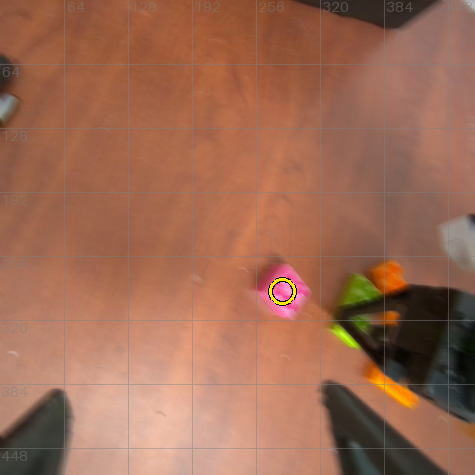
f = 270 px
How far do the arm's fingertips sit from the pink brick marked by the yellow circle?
Approximately 15 cm
